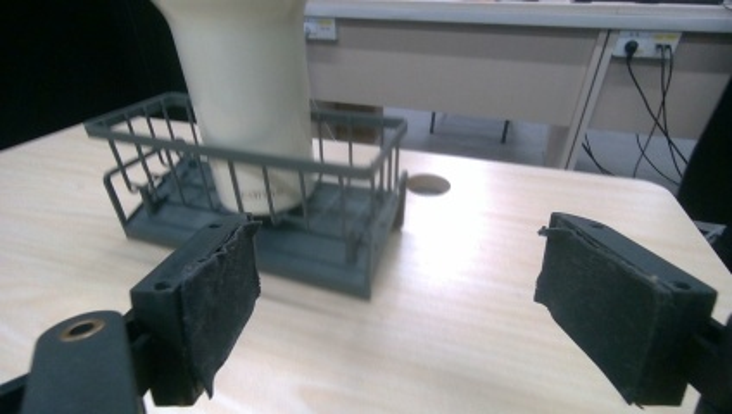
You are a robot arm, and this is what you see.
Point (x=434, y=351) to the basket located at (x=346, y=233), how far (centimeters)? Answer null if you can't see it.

10.2

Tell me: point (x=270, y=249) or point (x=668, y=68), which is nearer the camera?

point (x=270, y=249)

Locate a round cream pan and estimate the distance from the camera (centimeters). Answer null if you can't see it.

null

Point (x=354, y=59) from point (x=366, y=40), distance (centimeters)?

9.5

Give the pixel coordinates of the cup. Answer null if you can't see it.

(x=246, y=95)

